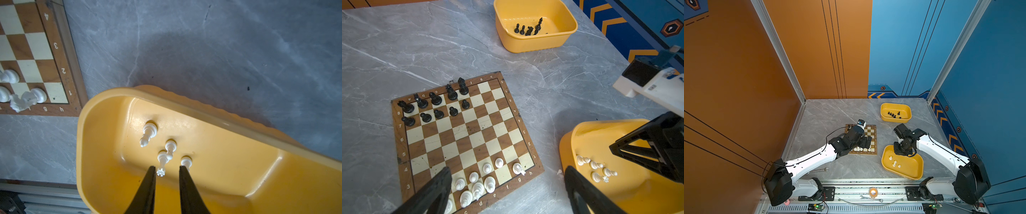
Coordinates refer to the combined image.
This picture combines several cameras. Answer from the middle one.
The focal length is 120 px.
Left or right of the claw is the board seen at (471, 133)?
left
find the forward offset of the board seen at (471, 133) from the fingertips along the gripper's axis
about 13.3cm
